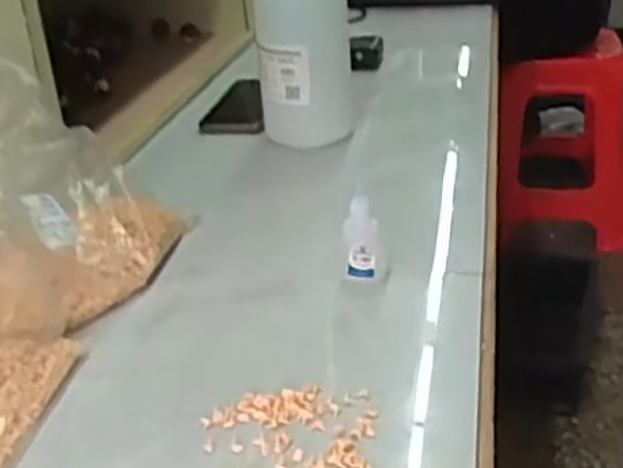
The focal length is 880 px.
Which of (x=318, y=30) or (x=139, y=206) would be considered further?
(x=318, y=30)

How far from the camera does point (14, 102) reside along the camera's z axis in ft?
2.36

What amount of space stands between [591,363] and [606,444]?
23.8 centimetres

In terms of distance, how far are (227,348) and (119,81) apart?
0.71m

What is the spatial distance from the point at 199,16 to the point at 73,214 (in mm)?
739

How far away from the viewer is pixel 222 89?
1163 millimetres

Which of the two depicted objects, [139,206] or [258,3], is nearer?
[139,206]

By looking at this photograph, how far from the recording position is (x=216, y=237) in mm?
745

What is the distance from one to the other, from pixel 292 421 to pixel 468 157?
1.635ft

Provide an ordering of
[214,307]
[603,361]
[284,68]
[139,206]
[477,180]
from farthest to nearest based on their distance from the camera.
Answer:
[603,361] > [477,180] > [284,68] > [139,206] > [214,307]

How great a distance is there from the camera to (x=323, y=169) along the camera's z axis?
2.976 feet

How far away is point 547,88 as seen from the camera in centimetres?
188.9

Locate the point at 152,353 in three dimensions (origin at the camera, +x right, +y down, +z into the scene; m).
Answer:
(-0.110, 0.082, 0.610)

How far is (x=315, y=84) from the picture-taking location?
870 mm

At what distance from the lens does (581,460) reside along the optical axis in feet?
4.78

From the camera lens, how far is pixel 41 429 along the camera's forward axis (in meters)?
0.56

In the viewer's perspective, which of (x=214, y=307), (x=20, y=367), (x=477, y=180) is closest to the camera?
(x=20, y=367)

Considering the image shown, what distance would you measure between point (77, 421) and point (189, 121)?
0.46 meters

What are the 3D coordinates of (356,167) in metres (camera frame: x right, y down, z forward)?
(0.047, -0.070, 0.920)

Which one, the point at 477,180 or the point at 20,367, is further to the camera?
the point at 477,180

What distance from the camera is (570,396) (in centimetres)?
154.6

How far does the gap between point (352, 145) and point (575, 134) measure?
1639mm

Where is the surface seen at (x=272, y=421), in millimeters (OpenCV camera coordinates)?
(-23, 113, 528)
